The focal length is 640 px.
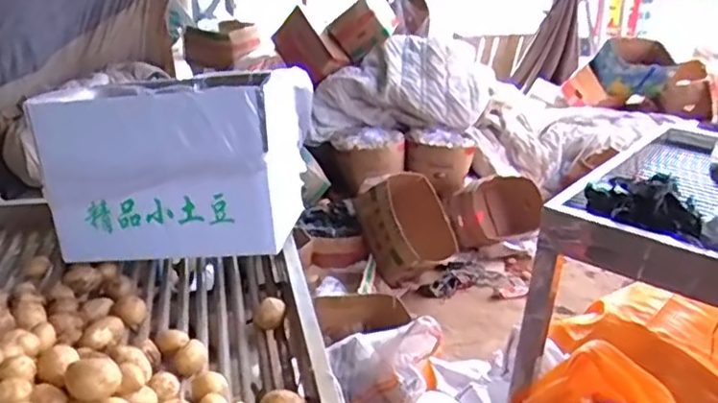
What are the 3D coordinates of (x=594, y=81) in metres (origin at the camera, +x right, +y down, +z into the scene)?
(0.943, -0.482, 2.578)

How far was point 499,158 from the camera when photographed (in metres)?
2.76

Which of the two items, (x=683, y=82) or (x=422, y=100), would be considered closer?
(x=683, y=82)

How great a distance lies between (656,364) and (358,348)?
2.616 feet

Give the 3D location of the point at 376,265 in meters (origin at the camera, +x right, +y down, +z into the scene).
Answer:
(0.072, 0.257, 2.595)

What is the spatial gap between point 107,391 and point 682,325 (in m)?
1.48

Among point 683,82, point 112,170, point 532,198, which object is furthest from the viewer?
point 532,198

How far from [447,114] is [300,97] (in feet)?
5.40

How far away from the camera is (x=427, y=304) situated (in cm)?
261.7

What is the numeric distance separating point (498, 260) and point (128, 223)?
72.60 inches

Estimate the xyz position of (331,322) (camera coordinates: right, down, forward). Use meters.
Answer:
(-0.098, 0.435, 2.306)

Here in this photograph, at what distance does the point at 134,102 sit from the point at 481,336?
1.71 m

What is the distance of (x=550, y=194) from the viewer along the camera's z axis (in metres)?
2.72

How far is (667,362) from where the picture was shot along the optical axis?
1.69m

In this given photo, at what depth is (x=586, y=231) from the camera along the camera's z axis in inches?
49.43

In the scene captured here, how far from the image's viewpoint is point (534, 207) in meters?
2.62

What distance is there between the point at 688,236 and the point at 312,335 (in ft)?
2.29

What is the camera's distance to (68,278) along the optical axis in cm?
108.3

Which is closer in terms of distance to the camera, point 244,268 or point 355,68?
point 244,268

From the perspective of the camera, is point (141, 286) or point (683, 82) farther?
point (683, 82)

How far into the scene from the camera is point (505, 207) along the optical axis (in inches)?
104.68

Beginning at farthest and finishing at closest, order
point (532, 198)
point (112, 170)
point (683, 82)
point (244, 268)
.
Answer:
point (532, 198)
point (683, 82)
point (244, 268)
point (112, 170)

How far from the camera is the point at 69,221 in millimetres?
1100
